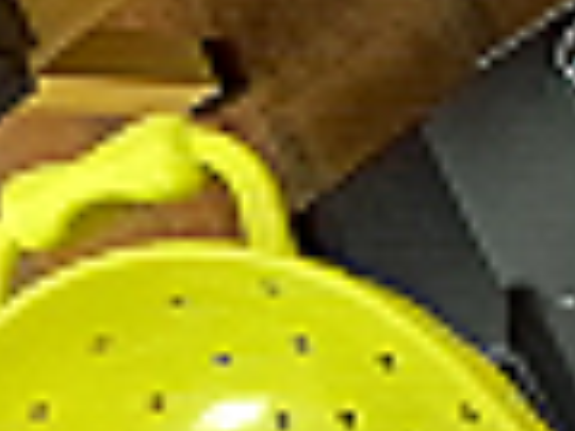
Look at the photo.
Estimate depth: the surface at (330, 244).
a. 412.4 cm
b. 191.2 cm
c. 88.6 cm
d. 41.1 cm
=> c
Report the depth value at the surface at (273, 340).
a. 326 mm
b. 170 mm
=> b
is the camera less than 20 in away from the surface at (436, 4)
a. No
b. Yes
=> a
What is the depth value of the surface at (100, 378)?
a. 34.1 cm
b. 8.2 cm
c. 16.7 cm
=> c
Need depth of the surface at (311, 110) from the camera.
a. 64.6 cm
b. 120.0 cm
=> b
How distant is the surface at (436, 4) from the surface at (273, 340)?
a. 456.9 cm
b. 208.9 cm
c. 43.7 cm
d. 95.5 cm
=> d
